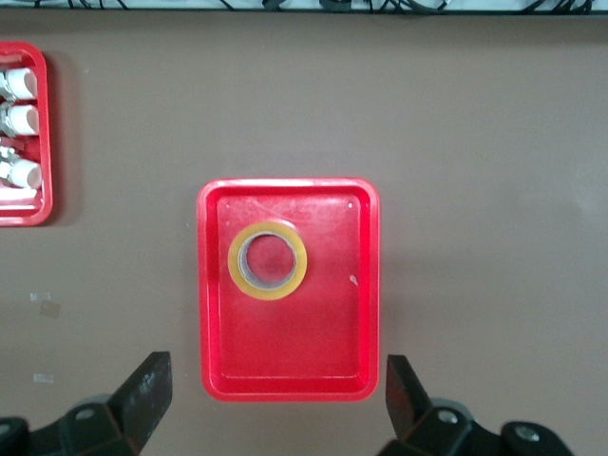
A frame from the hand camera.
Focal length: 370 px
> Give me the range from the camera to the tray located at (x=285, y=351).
0.572 m
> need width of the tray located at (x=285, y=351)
0.267 m
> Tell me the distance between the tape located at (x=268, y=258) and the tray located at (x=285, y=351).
0.147 m
